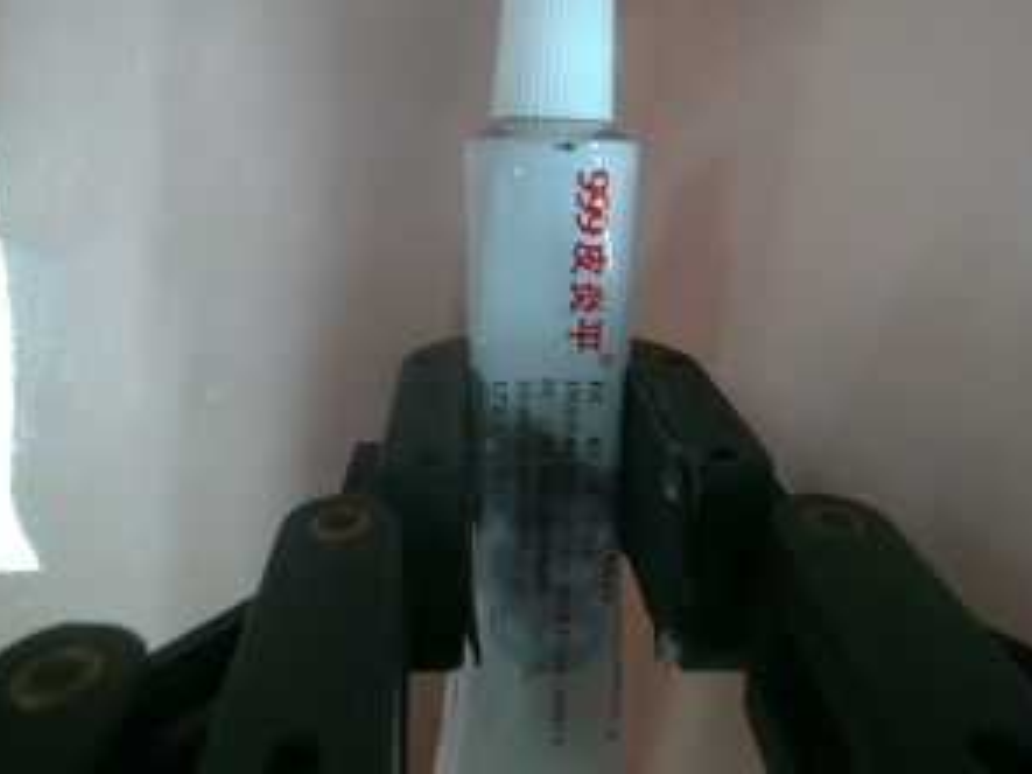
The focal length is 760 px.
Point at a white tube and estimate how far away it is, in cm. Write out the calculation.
Location: (550, 337)
Opposite edges: (471, 373), (625, 378)
Size in pixels = sqrt((625 - 471)^2 + (378 - 373)^2) = 154 px
True size ≈ 2.0 cm
Depth = focal length * true size / size in pixels = 760 * 2.0 / 154 = 9.9 cm
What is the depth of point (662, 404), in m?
0.089
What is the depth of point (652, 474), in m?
0.086
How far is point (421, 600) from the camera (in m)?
0.077
